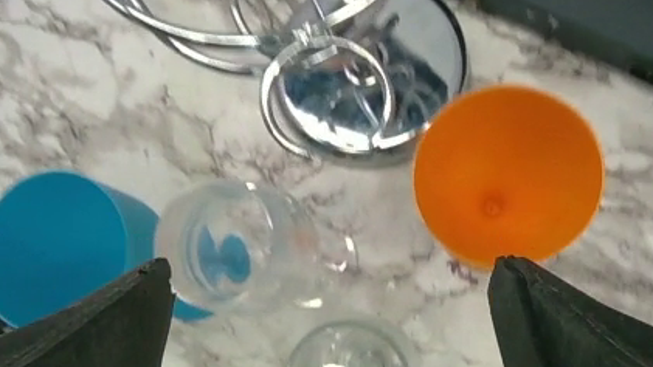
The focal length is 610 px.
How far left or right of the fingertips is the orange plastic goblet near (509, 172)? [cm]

9.3 to the right

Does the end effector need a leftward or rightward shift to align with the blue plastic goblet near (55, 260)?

left

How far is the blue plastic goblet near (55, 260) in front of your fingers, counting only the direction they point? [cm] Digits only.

11.1

